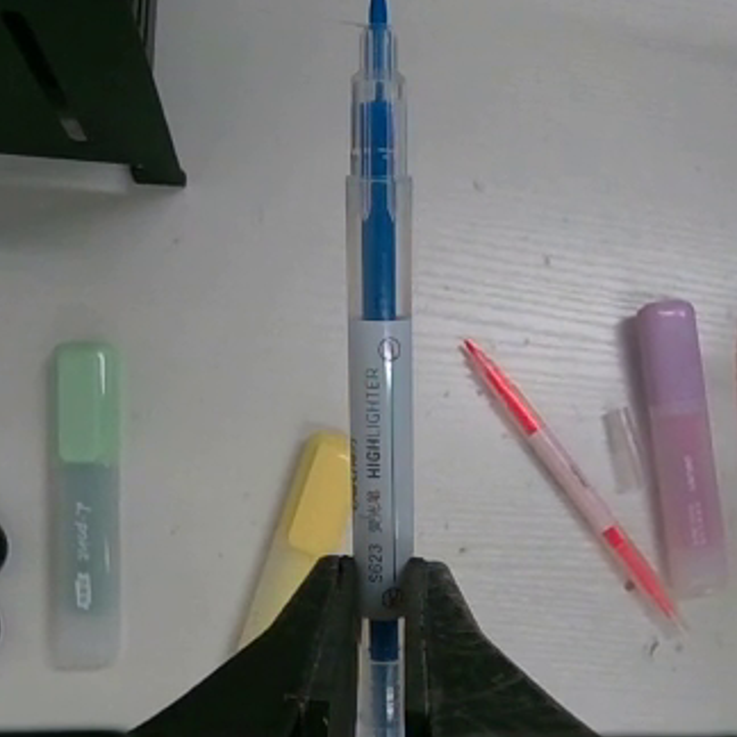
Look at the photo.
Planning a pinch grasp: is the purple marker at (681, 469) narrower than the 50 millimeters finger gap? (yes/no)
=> Yes
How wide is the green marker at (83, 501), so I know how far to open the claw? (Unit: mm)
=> 25
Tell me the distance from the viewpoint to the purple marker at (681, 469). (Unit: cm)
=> 35.3
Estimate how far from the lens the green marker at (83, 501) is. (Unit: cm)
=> 32.1
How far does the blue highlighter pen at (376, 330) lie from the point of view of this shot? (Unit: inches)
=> 5.3
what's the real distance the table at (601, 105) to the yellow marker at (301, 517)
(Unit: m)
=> 0.212
